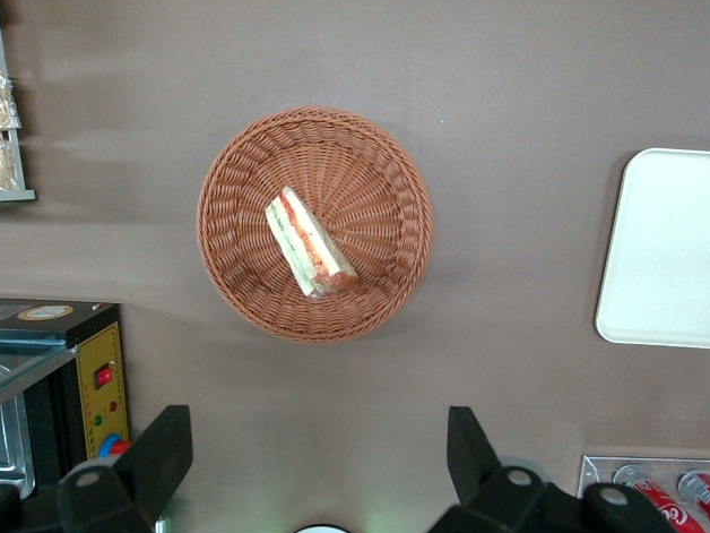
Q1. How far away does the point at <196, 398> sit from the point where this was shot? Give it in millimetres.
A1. roughly 657 mm

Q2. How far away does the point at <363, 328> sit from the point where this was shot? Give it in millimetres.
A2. roughly 572 mm

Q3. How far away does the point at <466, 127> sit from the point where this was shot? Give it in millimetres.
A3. roughly 567 mm

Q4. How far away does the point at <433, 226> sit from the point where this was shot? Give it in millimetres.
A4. roughly 594 mm

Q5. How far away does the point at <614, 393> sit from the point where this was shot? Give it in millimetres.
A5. roughly 639 mm

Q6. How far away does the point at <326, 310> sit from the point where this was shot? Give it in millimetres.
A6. roughly 602 mm

